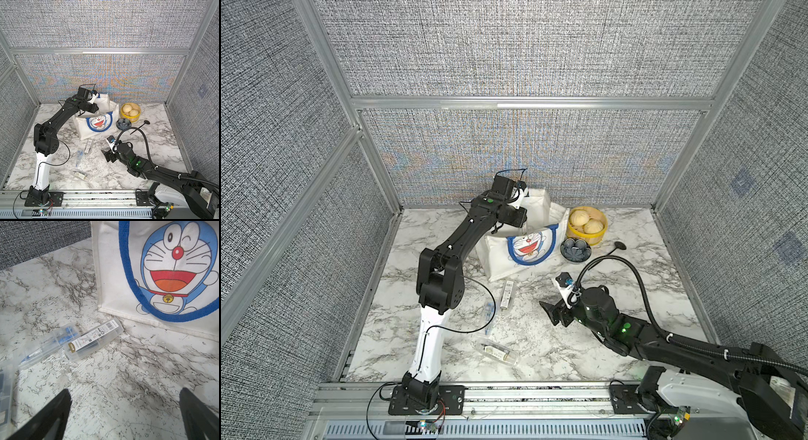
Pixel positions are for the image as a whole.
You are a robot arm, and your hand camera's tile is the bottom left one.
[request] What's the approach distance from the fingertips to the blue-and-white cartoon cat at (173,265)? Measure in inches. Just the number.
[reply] 6.1
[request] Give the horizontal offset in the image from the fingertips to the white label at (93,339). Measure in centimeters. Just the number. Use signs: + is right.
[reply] -6.9
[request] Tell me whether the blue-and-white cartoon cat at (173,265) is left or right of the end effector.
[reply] right
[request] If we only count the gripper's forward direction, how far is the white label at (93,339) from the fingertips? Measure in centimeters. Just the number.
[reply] 15.6
